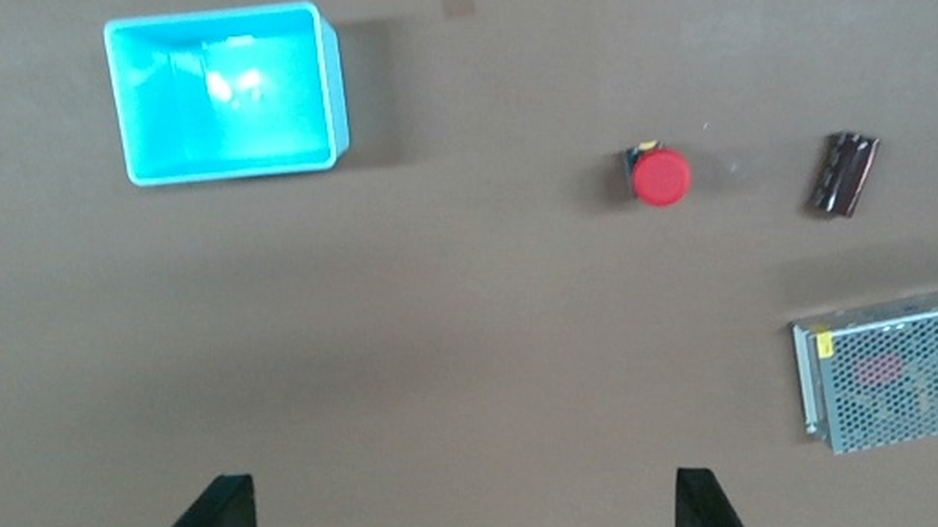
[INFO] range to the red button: 18.6 in
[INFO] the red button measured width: 1.5 in
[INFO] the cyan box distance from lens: 21.3 in
